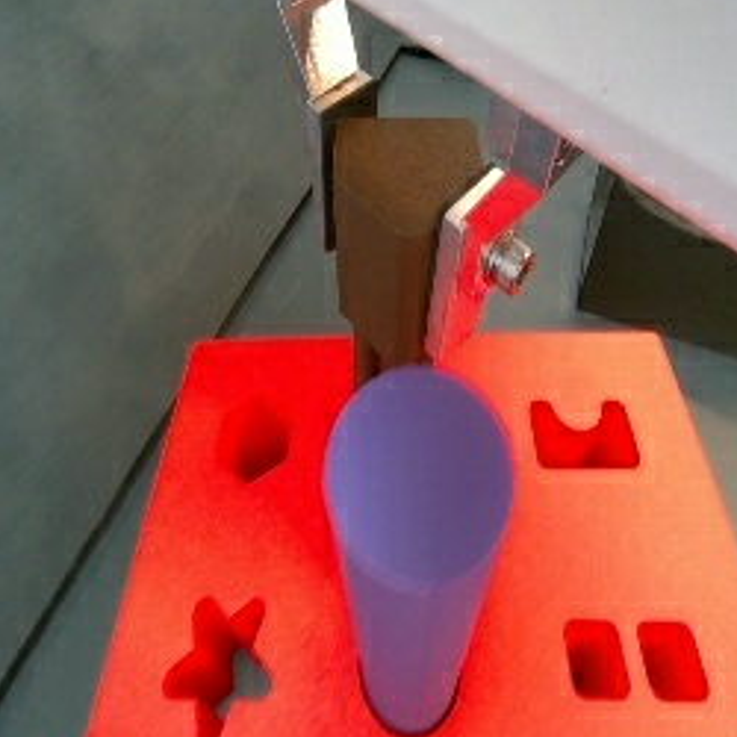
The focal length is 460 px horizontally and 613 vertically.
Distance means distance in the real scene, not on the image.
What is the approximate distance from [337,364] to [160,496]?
8.9cm

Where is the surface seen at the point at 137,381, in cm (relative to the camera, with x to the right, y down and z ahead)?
(-13.1, 0.6, 25.8)

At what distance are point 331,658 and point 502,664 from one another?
5.8 cm

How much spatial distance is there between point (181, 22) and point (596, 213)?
0.307 m

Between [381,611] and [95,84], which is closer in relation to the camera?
[381,611]

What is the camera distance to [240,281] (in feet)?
1.022

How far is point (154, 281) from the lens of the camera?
0.896 ft

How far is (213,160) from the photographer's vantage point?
31.1cm

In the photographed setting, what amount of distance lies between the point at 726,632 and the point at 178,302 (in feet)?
0.937

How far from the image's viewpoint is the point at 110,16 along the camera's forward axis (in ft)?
0.915

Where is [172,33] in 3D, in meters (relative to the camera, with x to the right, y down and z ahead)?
(-0.131, -0.168, 0.304)

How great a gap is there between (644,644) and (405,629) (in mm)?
127

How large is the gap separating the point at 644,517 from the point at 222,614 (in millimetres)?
164

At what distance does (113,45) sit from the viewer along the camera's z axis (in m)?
0.277

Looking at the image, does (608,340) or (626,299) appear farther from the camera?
(626,299)

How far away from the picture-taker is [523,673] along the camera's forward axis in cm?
15.4

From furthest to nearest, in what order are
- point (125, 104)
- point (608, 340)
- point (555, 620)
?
point (125, 104) > point (608, 340) > point (555, 620)

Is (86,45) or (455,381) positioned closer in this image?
(455,381)

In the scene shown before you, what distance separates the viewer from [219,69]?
0.325m

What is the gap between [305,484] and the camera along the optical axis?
0.192m

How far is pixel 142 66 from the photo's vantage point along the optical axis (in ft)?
0.945

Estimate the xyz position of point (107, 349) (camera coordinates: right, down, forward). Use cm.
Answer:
(-14.4, -0.8, 25.1)

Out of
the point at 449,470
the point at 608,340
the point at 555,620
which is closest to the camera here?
the point at 449,470
